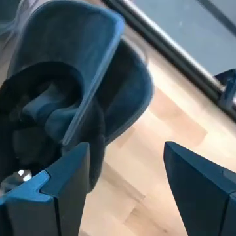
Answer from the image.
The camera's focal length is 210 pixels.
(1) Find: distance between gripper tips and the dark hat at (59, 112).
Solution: 6 inches.
